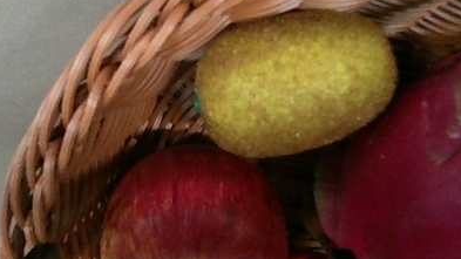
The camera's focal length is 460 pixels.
Operator: Reading the scene right to left like a line of text, which comes first, the apple or the rough yellow-green fruit seen at (295, 83)?
Robot: the rough yellow-green fruit
Operator: Should a gripper that must stay clear of the apple avoid moving right from the rough yellow-green fruit seen at (295, 83), as seen by the camera?
Robot: no
